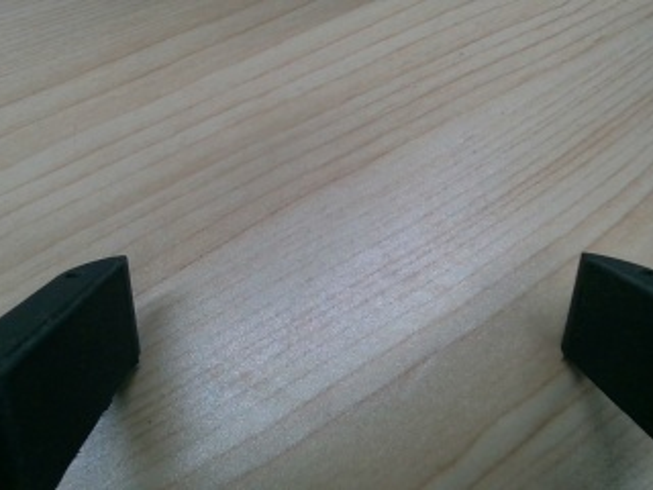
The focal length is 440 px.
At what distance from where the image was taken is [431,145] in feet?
0.478

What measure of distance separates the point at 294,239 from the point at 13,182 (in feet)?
0.290

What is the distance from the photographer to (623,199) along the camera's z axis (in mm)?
140

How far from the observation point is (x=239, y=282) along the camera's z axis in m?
0.121

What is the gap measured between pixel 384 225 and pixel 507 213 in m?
0.038

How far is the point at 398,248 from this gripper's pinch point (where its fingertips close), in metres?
0.023

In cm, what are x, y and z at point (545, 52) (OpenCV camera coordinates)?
(8.1, -7.2, 16.8)

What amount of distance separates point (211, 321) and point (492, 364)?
0.074 m

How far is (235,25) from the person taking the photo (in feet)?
0.543

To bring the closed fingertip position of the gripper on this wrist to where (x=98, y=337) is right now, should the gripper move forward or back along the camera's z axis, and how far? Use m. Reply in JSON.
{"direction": "back", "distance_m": 0.038}

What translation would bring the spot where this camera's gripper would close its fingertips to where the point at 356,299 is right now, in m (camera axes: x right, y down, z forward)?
(0.004, 0.007, 0.007)

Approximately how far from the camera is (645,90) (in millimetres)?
161

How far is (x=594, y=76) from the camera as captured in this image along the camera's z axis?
163 mm

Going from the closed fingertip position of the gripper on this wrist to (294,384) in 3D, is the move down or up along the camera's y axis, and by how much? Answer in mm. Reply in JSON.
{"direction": "down", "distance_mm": 27}

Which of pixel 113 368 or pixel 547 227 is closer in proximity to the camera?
pixel 113 368

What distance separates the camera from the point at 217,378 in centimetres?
10.9

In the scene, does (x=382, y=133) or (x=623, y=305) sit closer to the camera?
(x=623, y=305)

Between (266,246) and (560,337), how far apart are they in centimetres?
8.3

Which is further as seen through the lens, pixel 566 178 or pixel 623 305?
pixel 566 178

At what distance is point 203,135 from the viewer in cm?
14.1

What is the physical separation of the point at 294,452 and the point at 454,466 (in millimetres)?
37

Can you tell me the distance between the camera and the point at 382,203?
5.30 inches

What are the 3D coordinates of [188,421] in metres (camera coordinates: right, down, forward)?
(-0.033, 0.042, 0.104)

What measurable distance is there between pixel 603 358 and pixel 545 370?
0.084 feet

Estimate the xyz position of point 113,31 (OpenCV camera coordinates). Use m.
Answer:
(-0.080, -0.080, 0.160)
